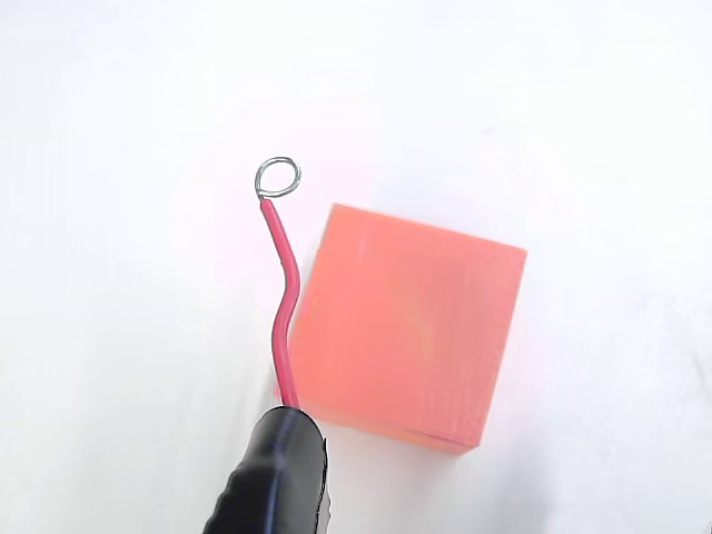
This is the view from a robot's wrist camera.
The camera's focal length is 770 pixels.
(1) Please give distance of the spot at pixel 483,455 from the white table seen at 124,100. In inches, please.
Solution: Roughly 6.5 in.
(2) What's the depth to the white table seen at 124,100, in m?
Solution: Roughly 0.244 m.
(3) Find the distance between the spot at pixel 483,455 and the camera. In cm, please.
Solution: Roughly 21.1 cm.
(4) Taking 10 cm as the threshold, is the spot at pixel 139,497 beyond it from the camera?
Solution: Yes.
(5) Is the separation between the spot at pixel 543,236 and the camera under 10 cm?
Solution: No.
